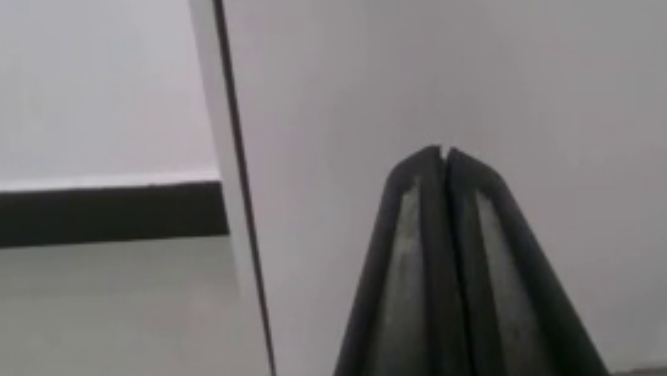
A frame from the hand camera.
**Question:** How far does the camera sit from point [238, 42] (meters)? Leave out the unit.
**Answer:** 0.31

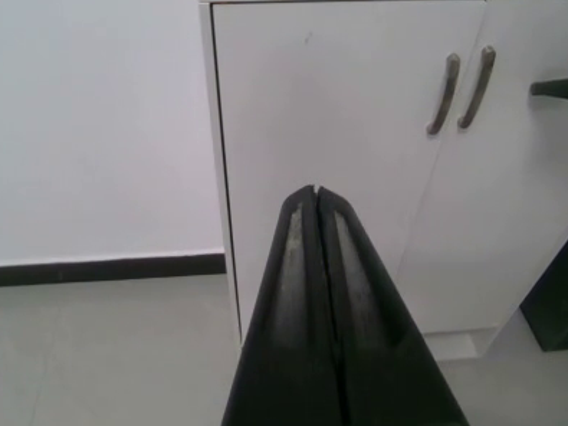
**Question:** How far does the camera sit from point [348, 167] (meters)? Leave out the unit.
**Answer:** 0.53

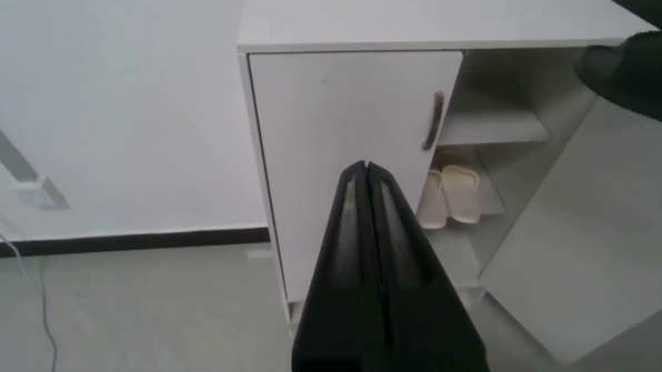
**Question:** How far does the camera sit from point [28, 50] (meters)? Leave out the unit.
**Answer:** 0.63

